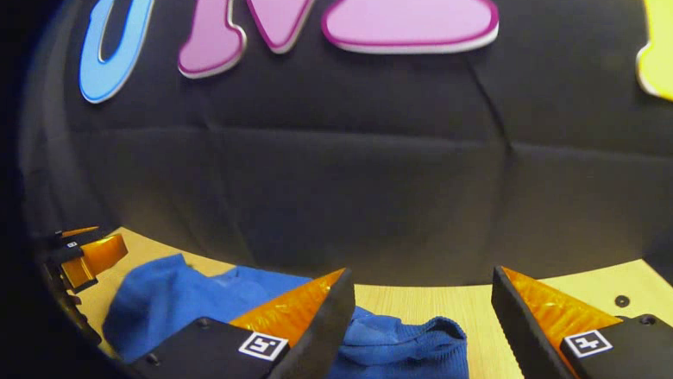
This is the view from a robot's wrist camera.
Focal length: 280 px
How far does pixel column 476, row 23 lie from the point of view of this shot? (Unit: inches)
approximately 6.6 inches
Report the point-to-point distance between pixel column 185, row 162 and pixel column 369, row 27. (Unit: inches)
approximately 11.7 inches
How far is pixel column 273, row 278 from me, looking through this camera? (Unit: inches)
approximately 14.4 inches
